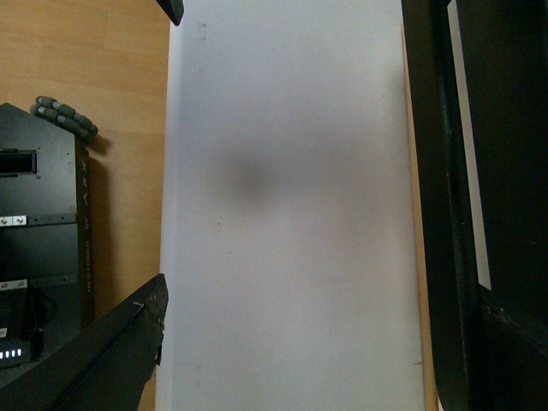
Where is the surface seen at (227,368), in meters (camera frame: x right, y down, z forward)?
(-0.031, 0.105, 0.223)

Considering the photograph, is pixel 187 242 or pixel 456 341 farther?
pixel 187 242

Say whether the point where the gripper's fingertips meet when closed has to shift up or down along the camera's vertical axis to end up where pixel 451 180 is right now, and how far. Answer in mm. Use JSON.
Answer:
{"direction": "up", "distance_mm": 31}

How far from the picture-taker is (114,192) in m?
0.916

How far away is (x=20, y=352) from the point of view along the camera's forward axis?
2.361 feet

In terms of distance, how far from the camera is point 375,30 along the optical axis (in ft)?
0.954

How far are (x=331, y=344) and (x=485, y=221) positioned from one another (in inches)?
6.43

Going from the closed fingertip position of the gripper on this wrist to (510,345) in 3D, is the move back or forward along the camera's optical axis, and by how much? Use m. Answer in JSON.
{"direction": "back", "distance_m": 0.022}

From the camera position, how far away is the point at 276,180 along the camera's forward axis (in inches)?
9.86

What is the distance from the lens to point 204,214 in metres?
0.235

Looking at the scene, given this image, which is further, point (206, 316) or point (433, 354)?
point (206, 316)

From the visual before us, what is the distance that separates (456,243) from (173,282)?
0.588 feet

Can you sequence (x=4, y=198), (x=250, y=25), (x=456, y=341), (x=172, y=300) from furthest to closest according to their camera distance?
(x=4, y=198) > (x=250, y=25) > (x=172, y=300) > (x=456, y=341)

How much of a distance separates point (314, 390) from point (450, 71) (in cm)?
21.4

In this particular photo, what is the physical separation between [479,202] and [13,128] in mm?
997

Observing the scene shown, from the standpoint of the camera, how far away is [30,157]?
803 mm

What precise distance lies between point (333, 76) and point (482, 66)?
17.4 cm

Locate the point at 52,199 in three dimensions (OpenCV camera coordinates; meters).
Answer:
(-0.524, -0.023, 0.799)

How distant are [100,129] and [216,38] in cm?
80.0

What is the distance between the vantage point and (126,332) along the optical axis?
0.250 ft

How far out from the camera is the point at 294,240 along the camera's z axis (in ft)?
0.810

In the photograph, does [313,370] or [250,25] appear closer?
[313,370]

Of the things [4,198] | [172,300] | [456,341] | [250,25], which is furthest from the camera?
[4,198]

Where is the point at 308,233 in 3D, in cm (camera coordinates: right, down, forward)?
(2.5, 1.7, 25.0)

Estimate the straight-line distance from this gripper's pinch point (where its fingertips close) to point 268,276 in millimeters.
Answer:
141

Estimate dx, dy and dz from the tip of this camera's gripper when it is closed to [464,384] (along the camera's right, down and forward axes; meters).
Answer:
(0.040, 0.022, -0.015)

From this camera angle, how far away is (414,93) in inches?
4.52
